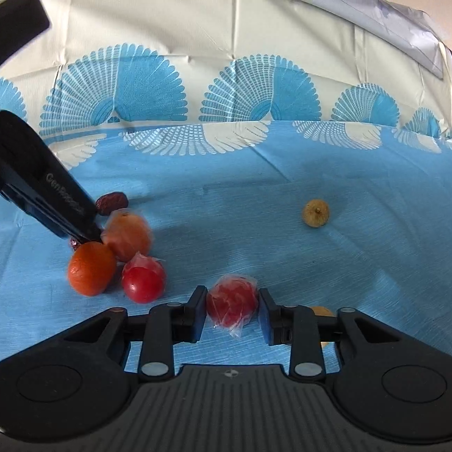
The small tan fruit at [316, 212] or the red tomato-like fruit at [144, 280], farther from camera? The small tan fruit is further.
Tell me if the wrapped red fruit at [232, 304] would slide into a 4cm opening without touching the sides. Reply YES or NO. YES.
